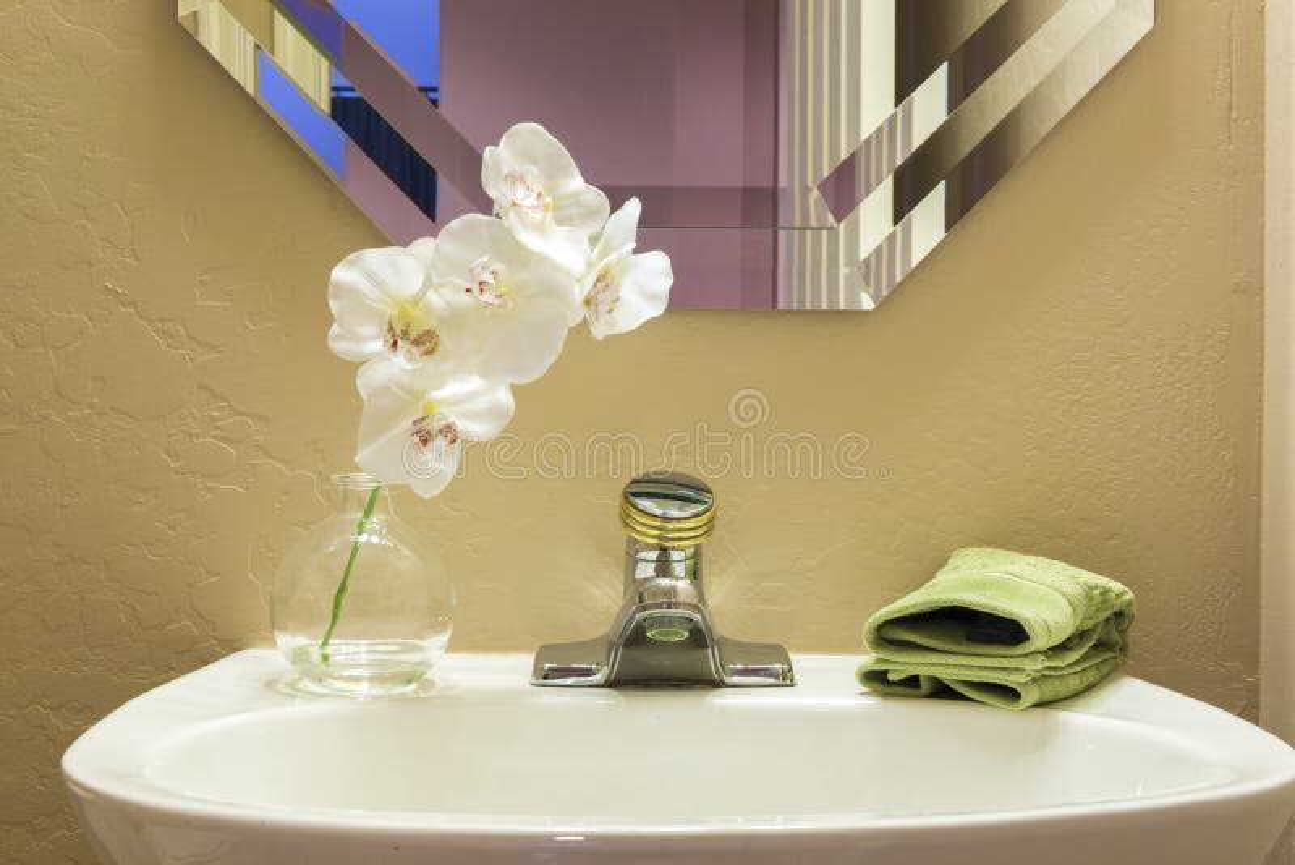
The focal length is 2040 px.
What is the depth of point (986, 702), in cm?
123.6
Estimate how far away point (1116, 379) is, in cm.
140.0
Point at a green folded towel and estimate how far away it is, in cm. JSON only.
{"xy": [1001, 632], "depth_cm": 125.1}
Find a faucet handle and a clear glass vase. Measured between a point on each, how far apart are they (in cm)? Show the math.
Faucet handle: at (667, 509), depth ~ 127.5 cm
Clear glass vase: at (361, 600), depth ~ 125.0 cm
Difference across the image ~ 19.5 cm
Depth difference = 127.5 - 125.0 = 2.5 cm
Straight-line distance = sqrt(difference across the image**2 + depth difference**2) = sqrt(19.5**2 + 2.5**2) = 19.7 cm
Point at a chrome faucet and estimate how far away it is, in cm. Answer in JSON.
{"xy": [664, 606], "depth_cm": 125.6}
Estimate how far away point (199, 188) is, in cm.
138.9
